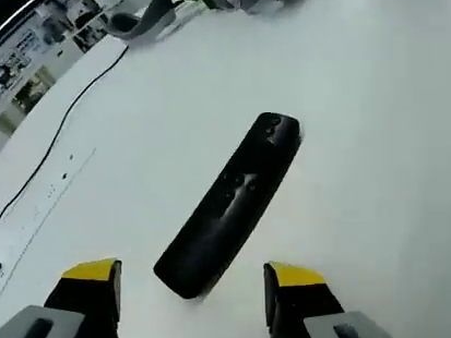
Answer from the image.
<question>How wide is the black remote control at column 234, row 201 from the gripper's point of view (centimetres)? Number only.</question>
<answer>4.0</answer>
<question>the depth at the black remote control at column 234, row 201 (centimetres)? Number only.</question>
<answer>14.8</answer>
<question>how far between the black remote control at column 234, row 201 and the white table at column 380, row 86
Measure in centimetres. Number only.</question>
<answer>17.5</answer>
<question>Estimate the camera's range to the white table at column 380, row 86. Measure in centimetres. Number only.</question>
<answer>15.8</answer>
